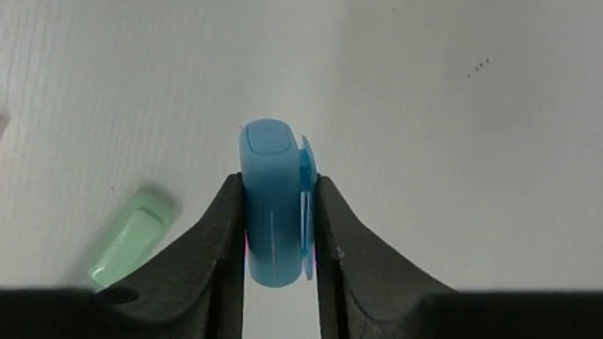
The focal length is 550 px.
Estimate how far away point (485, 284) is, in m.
0.309
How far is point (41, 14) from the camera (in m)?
0.247
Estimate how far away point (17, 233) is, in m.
0.264
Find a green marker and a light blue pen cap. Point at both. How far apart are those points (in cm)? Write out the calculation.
Green marker: at (143, 221), depth ≈ 26.1 cm
Light blue pen cap: at (278, 168), depth ≈ 13.3 cm
Difference in the image plane ≈ 7.6 cm
Depth difference = 26.1 − 13.3 = 12.8 cm
Distance = √(difference in the image plane² + depth difference²) = √(7.6² + 12.8²) = 14.9 cm
